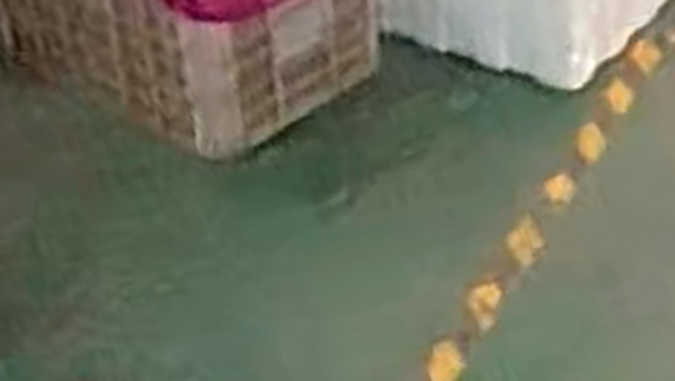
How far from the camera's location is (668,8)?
8.782ft

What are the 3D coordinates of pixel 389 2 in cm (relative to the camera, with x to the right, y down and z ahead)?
(9.1, -32.5, 260.0)

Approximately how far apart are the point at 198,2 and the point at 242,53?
12.0 centimetres

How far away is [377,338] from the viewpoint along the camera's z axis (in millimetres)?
2161

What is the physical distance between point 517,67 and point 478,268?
54.7cm

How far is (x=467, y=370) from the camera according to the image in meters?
2.15

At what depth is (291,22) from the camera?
7.965ft

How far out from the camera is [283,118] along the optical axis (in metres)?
2.53

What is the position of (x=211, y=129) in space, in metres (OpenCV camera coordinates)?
(-0.208, -0.100, 2.521)

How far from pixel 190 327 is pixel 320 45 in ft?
1.98

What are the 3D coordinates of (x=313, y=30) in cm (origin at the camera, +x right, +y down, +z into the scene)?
(-3.9, -26.4, 248.7)

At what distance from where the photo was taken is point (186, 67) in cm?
251.9

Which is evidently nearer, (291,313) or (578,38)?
(291,313)

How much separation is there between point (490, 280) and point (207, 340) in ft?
1.39

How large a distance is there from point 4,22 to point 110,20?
27.4 centimetres

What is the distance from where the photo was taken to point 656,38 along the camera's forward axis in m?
2.67

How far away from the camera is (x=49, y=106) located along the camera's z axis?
269.8 cm

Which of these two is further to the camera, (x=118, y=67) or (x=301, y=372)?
(x=118, y=67)

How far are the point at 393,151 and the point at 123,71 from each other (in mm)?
477

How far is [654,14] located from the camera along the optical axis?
2.70 meters

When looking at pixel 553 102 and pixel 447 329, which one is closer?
pixel 447 329
